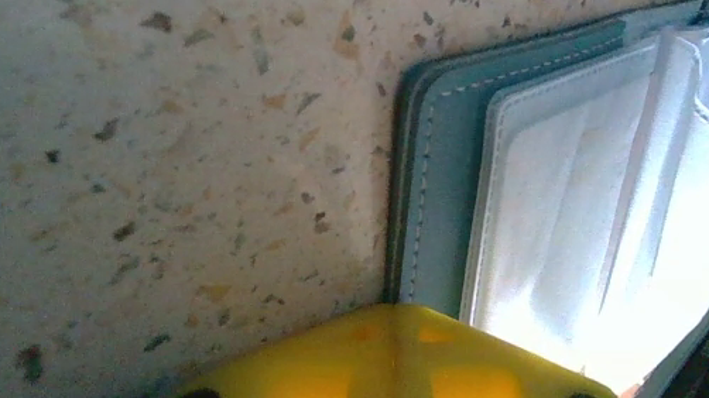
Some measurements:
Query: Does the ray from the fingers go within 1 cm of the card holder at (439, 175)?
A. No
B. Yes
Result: A
